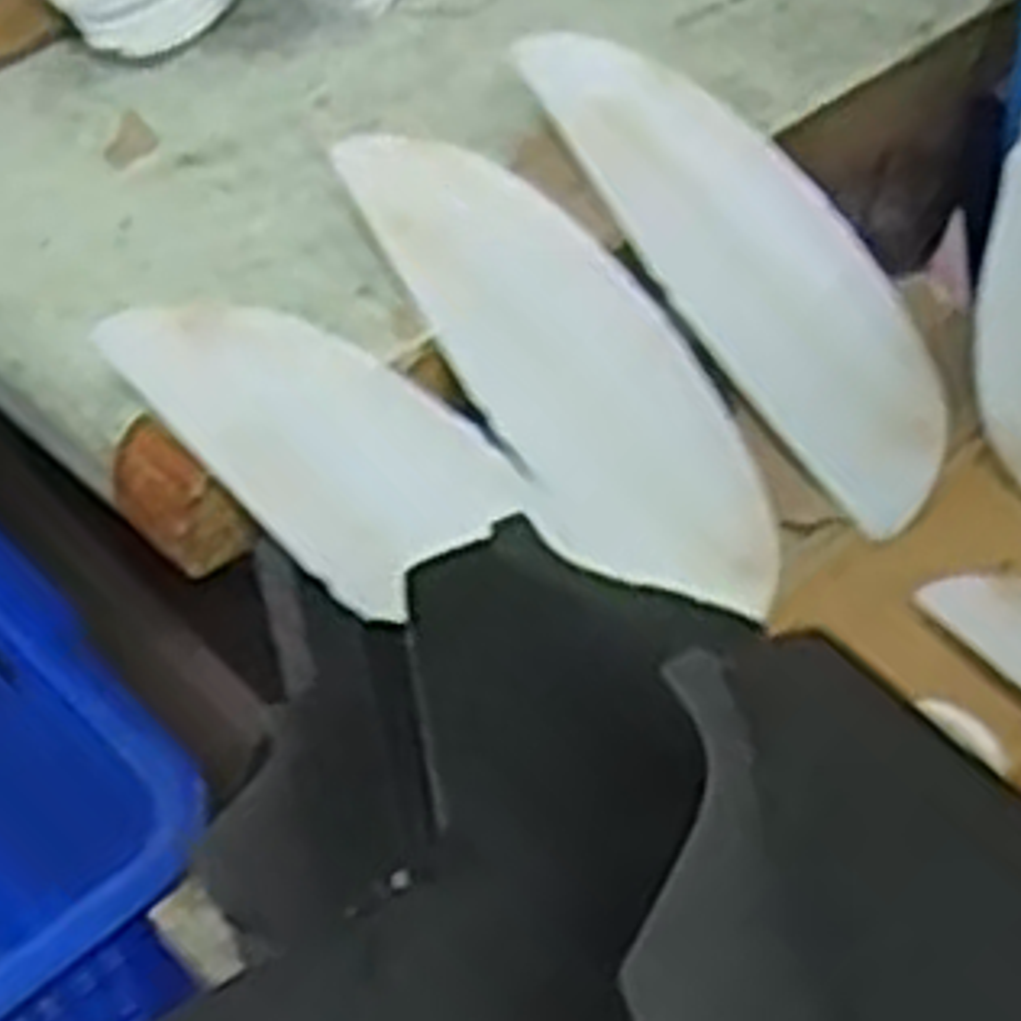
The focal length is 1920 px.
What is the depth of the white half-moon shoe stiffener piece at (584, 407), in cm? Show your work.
Edges: (336, 147), (762, 619)
Physical size: about 20.9 cm
Size in the image = sqrt((762 - 336)^2 + (619 - 147)^2) = 636 px
Depth = focal length * physical size / size in the image = 1920 * 20.9 / 636 = 63.1 cm
